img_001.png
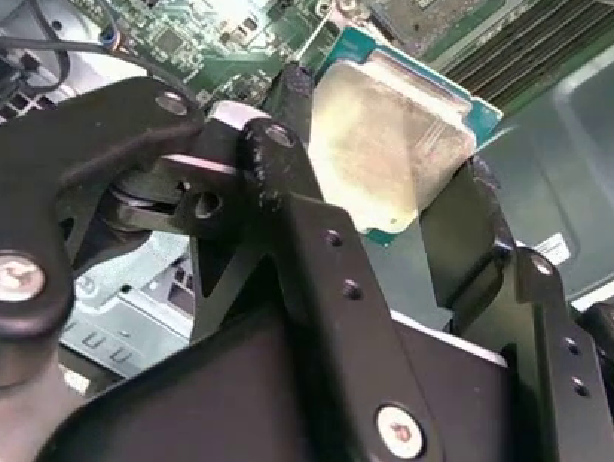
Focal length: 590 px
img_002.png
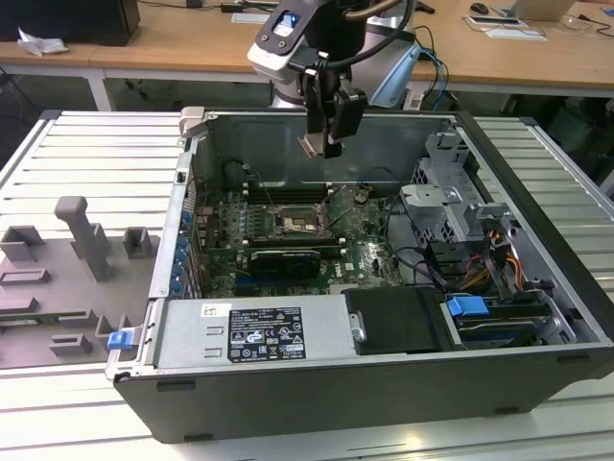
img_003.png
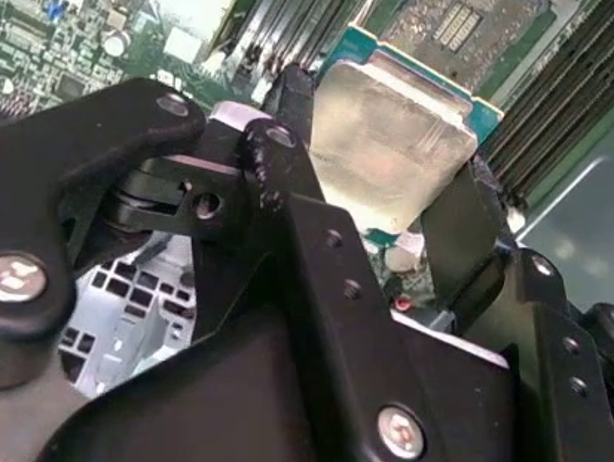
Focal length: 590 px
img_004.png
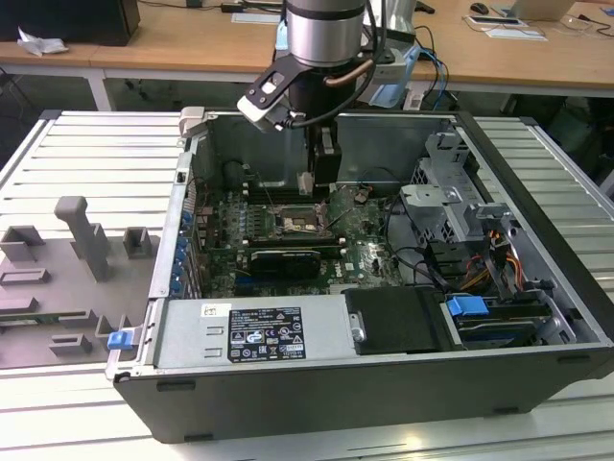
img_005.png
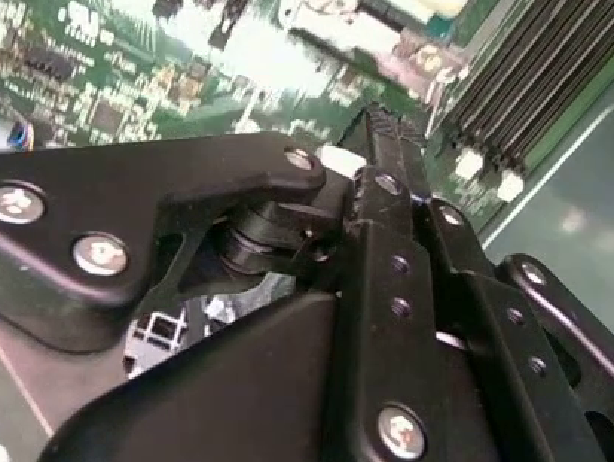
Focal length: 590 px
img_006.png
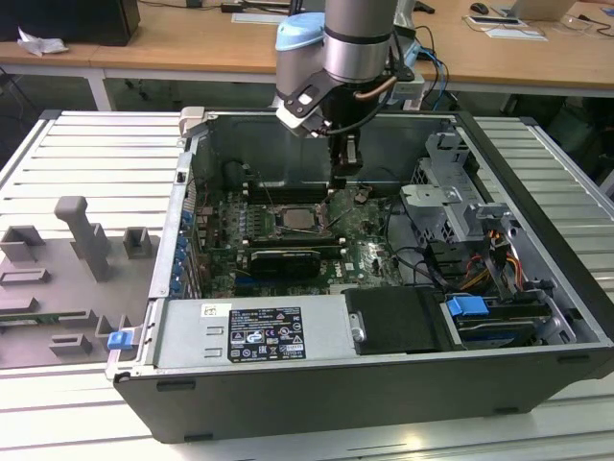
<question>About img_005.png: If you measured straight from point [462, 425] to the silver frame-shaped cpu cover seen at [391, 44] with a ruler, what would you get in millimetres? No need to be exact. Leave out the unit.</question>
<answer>159</answer>
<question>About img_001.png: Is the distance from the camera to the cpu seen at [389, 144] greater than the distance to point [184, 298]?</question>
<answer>no</answer>
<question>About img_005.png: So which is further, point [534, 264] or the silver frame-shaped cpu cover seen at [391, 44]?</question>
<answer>silver frame-shaped cpu cover seen at [391, 44]</answer>
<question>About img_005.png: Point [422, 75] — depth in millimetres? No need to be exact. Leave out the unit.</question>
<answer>212</answer>
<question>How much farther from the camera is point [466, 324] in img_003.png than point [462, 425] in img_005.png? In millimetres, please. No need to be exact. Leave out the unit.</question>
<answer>43</answer>
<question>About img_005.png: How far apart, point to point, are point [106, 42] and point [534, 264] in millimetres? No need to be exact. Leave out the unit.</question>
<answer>174</answer>
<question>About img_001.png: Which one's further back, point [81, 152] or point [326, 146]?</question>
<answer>point [326, 146]</answer>
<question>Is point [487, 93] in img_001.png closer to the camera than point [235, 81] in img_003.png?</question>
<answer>no</answer>
